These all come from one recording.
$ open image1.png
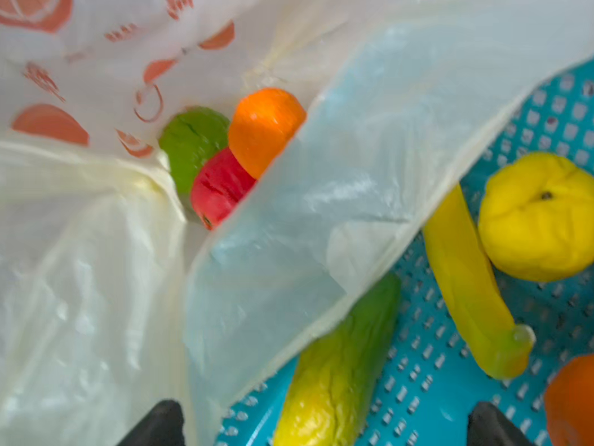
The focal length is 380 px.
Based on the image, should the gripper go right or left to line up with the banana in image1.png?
Right.

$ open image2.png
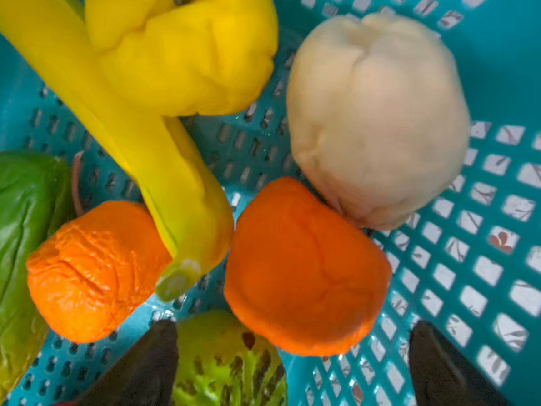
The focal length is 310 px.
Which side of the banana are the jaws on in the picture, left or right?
Right.

